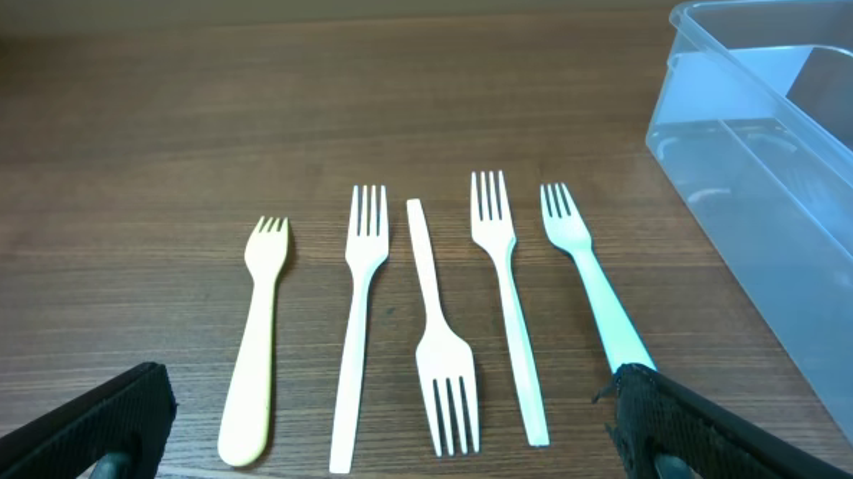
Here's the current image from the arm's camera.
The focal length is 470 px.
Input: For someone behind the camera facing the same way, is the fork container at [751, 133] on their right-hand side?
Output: yes
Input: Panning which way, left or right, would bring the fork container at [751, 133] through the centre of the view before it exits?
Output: right
